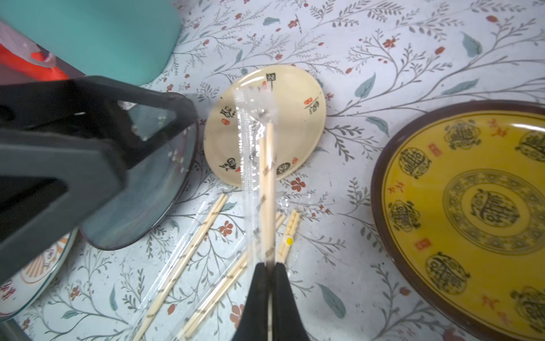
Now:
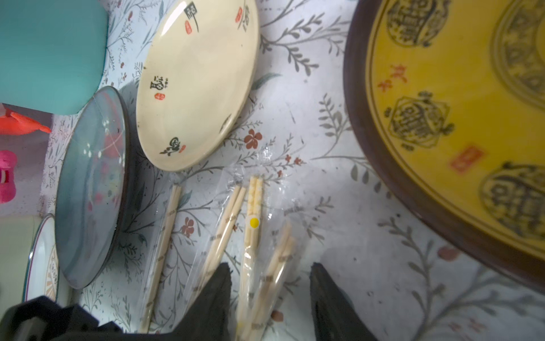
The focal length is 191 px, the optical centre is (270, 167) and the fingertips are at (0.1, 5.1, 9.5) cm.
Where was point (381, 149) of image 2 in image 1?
[383, 224]
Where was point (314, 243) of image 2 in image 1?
[328, 266]
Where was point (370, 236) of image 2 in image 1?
[364, 271]
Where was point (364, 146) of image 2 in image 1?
[375, 219]
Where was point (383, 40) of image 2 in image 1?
[395, 165]
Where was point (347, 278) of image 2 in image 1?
[345, 293]
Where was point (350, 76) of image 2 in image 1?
[376, 178]
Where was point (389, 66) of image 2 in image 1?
[395, 180]
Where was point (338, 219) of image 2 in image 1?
[346, 256]
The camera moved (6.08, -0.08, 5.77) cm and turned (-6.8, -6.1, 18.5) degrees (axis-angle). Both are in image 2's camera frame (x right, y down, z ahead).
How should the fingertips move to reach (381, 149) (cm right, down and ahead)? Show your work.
Match in image 1: (383, 224)
Lens distortion: small
With the camera's turn undone = (383, 224) rotated by (6.8, 6.1, -18.5) degrees = (420, 160)
Parallax in x = 420 - 381 = 39 px
Pixels from centre = 420 - 270 = 150 px
Depth = (focal length * move right - pixels from centre * move ahead) / parallax = (191 * 6.08 - 150 * 5.77) / 39 = (1161.28 - 865.5) / 39 = 295.78 / 39 = 7.6 cm
Right of the camera = (x - centre x) * depth / focal length = (381 - 270) * 7.6 / 191 = 4.4 cm
Down from the camera = (y - centre y) * depth / focal length = (149 - 167) * 7.6 / 191 = -0.7 cm
From the fingertips = (right, down, depth) - fingertips = (4.4, -0.7, 7.6) - (0.1, 5.1, 9.5) = (4.3, -5.8, -1.9) cm
If I closed now, would that point be between the fingertips? no
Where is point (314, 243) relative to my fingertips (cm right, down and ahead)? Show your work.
Match in image 1: (328, 266)
Lens distortion: small
With the camera's turn undone = (328, 266) rotated by (6.8, 6.1, -18.5) degrees = (373, 217)
Parallax in x = 373 - 314 = 59 px
Pixels from centre = 373 - 270 = 103 px
Depth = (focal length * move right - pixels from centre * move ahead) / parallax = (191 * 6.08 - 103 * 5.77) / 59 = (1161.28 - 594.31) / 59 = 566.97 / 59 = 9.6 cm
Right of the camera: about 2.2 cm
Down from the camera: about 3.6 cm
From the fingertips = (right, down, depth) - fingertips = (2.2, 3.6, 9.6) - (0.1, 5.1, 9.5) = (2.1, -1.5, 0.1) cm
If I closed now, would that point be between the fingertips? maybe
